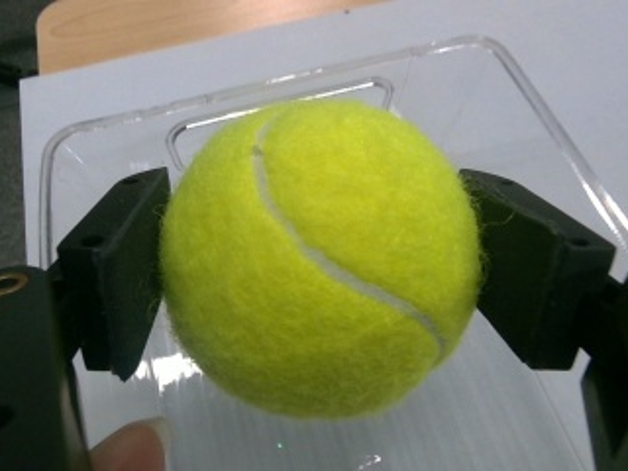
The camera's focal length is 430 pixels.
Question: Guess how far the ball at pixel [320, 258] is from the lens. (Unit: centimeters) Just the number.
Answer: 7.4

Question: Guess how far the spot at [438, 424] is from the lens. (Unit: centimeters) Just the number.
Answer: 17.0

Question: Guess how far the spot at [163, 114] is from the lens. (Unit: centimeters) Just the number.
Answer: 14.0

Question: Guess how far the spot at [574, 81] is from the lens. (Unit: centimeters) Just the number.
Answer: 24.9

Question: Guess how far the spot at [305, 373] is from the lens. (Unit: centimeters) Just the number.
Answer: 7.8

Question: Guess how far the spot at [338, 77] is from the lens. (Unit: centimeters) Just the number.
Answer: 15.5

